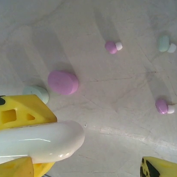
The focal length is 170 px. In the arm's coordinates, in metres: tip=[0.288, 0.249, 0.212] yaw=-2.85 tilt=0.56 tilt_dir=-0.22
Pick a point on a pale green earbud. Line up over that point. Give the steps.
Pale green earbud: pixel (164, 43)
Going straight down, the gripper lands at: (146, 101)
Gap right in the picture ≈ 0.020 m
Gap up in the picture ≈ 0.084 m
Picture right, in the arm's axes = (cos(yaw), sin(yaw)) = (cos(-2.85), sin(-2.85)) = (-0.958, -0.287)
Picture up, in the arm's axes = (-sin(yaw), cos(yaw)) = (0.287, -0.958)
Move = gap right · picture right + gap up · picture up = 0.020 · (-0.958, -0.287) + 0.084 · (0.287, -0.958) = (0.005, -0.086) m
Goal = tip + move = (0.288, 0.249) + (0.005, -0.086) = (0.293, 0.163) m
Distance to move = √(0.005² + (-0.086)²) = 0.086 m
Already lined up (within 0.02 m)? 0.086 ≥ 0.02, so no
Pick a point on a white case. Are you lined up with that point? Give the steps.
White case: pixel (34, 141)
Going straight down, the gripper lands at: (146, 101)
Gap right in the picture ≈ -0.029 m
Gap up in the picture ≈ 0.012 m, ignoring height (the point only appears below the landing spot because of the viewpoint)
Picture right, in the arm's axes = (cos(yaw), sin(yaw)) = (cos(-2.85), sin(-2.85)) = (-0.958, -0.287)
Picture up, in the arm's axes = (-sin(yaw), cos(yaw)) = (0.287, -0.958)
Move = gap right · picture right + gap up · picture up = -0.029 · (-0.958, -0.287) + 0.012 · (0.287, -0.958) = (0.031, -0.003) m
Goal = tip + move = (0.288, 0.249) + (0.031, -0.003) = (0.319, 0.246) m
Distance to move = √(0.031² + (-0.003)²) = 0.031 m
Lined up (within 0.02 m)? 0.031 ≥ 0.02, so no
